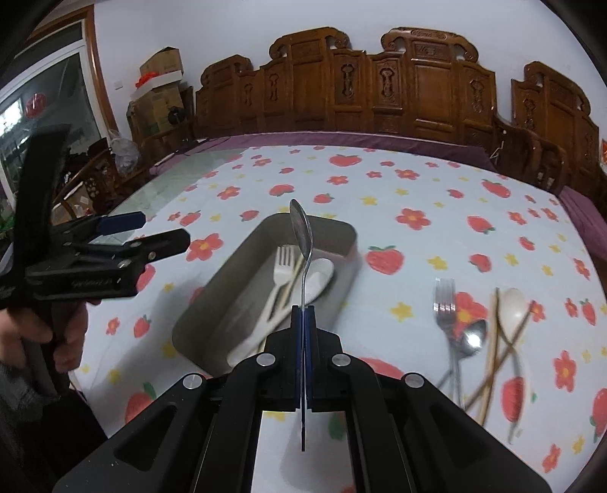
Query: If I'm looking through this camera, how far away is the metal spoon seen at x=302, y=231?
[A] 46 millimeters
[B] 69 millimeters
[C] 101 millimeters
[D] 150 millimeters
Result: [D]
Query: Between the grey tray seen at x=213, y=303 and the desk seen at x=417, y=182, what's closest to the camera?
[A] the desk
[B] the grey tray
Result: [B]
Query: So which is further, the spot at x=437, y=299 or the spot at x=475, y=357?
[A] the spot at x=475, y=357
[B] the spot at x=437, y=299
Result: [B]
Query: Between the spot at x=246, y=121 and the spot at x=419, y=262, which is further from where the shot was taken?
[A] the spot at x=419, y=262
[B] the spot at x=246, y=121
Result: [B]
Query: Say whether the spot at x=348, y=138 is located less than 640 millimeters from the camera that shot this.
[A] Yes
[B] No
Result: [B]
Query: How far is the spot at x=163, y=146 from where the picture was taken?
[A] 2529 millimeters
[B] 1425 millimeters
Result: [B]
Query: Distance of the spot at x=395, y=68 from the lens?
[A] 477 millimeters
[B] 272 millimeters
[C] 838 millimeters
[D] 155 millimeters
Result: [C]
